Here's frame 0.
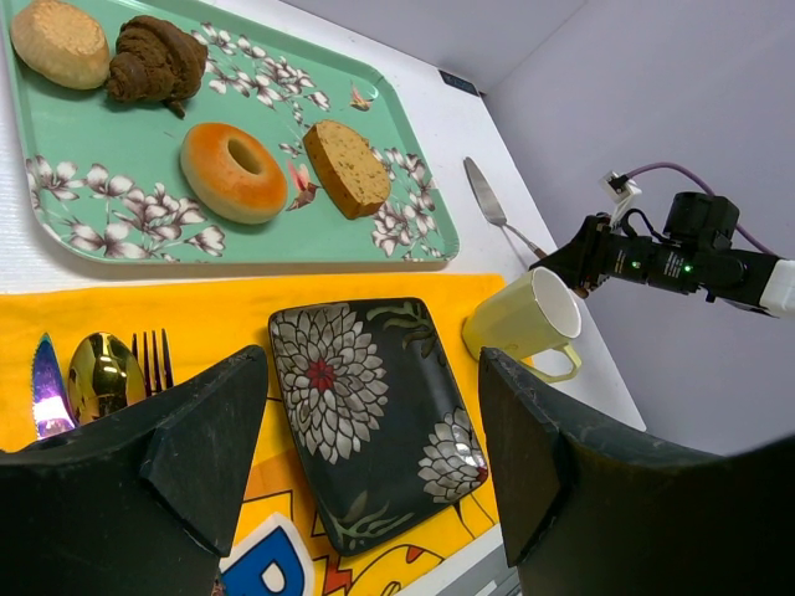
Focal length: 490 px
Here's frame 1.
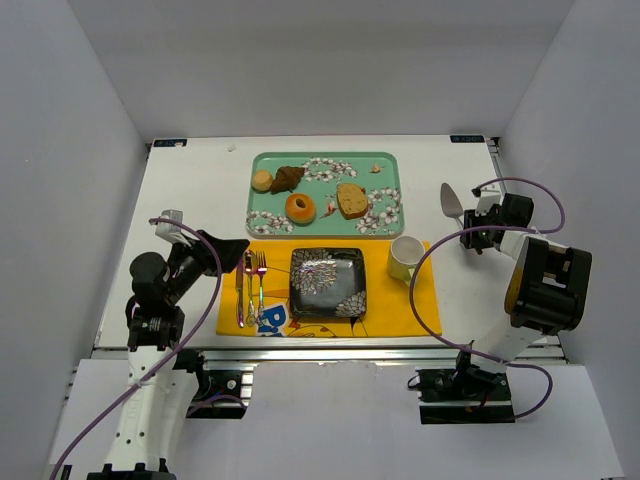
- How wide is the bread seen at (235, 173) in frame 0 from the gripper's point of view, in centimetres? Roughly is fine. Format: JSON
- {"result_cm": 10}
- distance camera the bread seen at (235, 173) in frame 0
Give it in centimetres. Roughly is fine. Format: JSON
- {"result_cm": 40}
